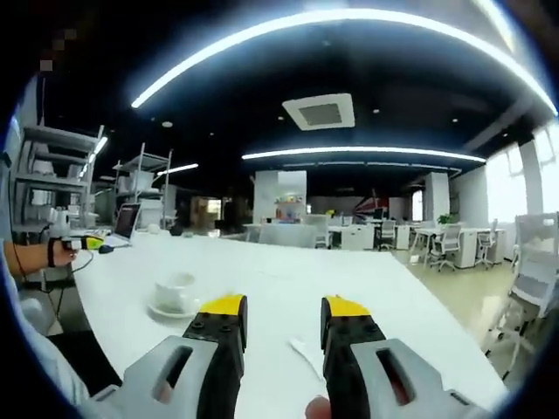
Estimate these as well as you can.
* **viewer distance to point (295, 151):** 4.14 m.
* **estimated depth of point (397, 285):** 0.47 m.
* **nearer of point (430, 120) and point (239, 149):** Point (430, 120).
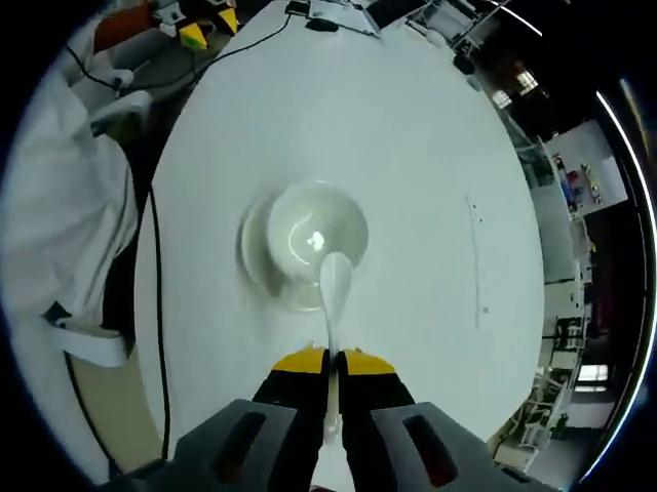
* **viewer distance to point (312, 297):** 0.25 m.
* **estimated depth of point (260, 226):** 0.23 m.
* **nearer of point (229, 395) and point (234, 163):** Point (229, 395).
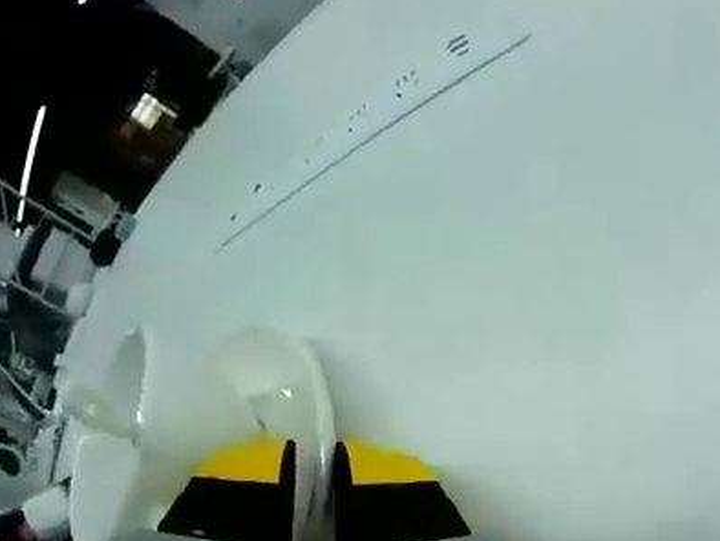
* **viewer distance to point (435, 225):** 0.16 m.
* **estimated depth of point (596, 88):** 0.13 m.
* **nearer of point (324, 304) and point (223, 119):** Point (324, 304).
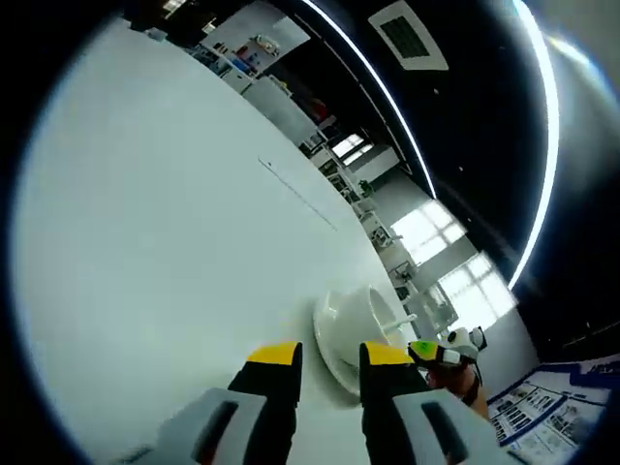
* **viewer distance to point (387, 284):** 0.77 m.
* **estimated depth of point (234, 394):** 0.06 m.
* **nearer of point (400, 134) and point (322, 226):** Point (322, 226).
